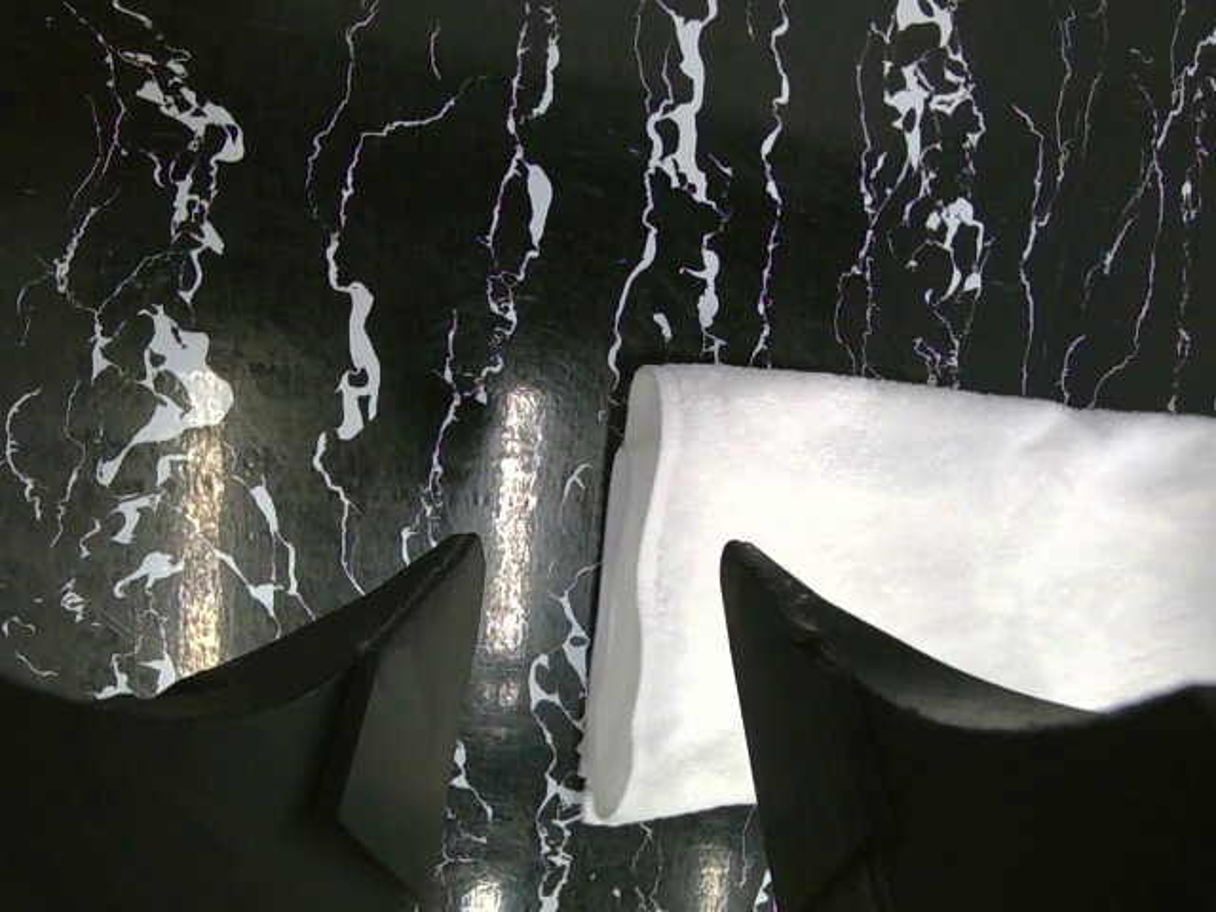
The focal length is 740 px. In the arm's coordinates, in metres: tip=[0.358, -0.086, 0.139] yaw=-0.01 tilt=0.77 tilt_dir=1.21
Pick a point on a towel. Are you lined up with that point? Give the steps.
Towel: at (1028, 540)
Spot straight below the gripper: (490, 463)
Offset right in the image: about 0.238 m
Offset up in the image: about -0.041 m
Image right, in the arm's axes = (cos(yaw), sin(yaw)) = (cos(-0.01), sin(-0.01)) = (1.000, -0.010)
Image up, in the arm's axes = (-sin(yaw), cos(yaw)) = (0.010, 1.000)
Move = offset right * image right + offset up * image up = 0.238 * (1.000, -0.010) + (-0.041) * (0.010, 1.000) = (0.238, -0.043) m
Target = tip + move = (0.358, -0.086) + (0.238, -0.043) = (0.596, -0.129) m
Distance to move = sqrt(0.238^2 + (-0.043)^2) = 0.242 m
Lined up (within 0.02 m)? 0.242 >= 0.02, so no
